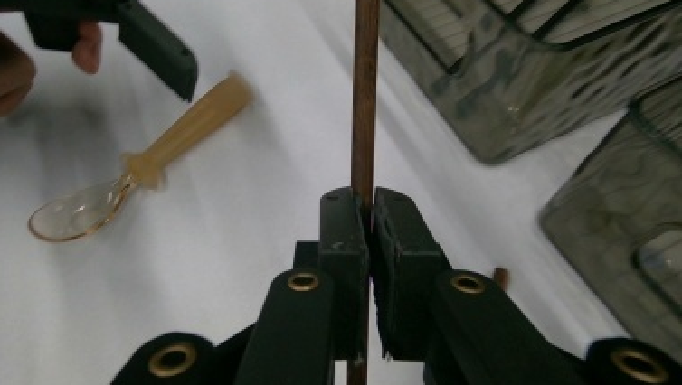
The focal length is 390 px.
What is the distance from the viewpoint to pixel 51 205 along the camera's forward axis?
190 millimetres

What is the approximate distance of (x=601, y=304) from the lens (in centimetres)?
16.9

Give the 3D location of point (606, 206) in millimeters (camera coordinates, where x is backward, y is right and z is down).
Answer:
(-145, 95, 5)

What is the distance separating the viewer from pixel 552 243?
18.3 centimetres

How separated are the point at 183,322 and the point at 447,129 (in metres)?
0.164

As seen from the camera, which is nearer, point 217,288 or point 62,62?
point 217,288

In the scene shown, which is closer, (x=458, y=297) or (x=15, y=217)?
(x=458, y=297)

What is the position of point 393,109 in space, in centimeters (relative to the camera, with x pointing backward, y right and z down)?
(-22.6, 3.0, -4.8)

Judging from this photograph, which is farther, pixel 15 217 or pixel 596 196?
pixel 15 217

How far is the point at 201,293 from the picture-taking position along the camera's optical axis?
177mm

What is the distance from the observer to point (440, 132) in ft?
0.710

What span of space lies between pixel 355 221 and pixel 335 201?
0.037 ft

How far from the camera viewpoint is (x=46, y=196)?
0.206 m

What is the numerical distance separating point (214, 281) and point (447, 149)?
0.444ft

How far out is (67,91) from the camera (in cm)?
24.4

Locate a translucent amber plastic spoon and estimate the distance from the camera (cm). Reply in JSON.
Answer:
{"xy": [134, 176], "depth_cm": 19.8}

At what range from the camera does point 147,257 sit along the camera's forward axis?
0.613 ft

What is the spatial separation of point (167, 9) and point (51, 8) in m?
0.146
